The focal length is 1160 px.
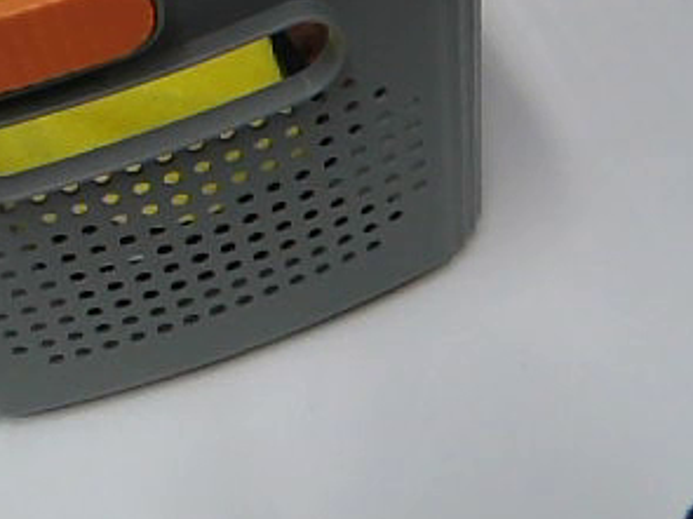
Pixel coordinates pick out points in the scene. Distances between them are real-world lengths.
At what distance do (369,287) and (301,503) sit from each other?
8.2 centimetres

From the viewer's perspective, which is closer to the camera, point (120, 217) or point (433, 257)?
point (120, 217)

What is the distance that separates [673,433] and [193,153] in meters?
0.177

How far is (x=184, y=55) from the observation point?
30.1 cm

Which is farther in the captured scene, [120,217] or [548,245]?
[548,245]

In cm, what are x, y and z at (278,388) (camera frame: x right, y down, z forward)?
(-2.5, 4.7, 42.0)

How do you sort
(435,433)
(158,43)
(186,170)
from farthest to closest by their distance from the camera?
(435,433), (186,170), (158,43)

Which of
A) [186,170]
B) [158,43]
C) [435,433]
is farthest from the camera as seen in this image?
[435,433]

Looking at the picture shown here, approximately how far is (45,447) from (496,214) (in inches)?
7.54

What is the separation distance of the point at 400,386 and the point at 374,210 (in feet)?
0.215

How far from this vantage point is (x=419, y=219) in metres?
0.405

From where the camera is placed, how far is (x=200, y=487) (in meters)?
0.400

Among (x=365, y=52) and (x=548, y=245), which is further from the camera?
(x=548, y=245)

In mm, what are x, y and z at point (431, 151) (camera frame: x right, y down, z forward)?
(27, -35, 381)

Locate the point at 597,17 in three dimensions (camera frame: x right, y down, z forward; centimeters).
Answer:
(10.5, -10.2, 51.0)

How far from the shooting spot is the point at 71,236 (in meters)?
0.350

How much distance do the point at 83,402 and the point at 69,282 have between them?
77 millimetres

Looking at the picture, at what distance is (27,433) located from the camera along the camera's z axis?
0.424 metres

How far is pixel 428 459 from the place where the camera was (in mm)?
393

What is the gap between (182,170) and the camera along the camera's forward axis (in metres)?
0.344

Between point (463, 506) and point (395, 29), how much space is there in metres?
0.154

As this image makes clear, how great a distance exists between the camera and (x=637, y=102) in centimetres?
47.5

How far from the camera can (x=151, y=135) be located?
331 millimetres
